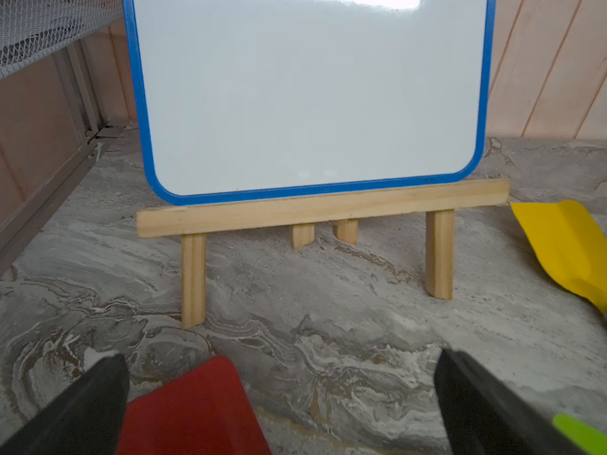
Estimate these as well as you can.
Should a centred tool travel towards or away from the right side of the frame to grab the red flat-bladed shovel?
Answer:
away from
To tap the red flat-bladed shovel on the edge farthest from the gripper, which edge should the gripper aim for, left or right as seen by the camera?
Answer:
left
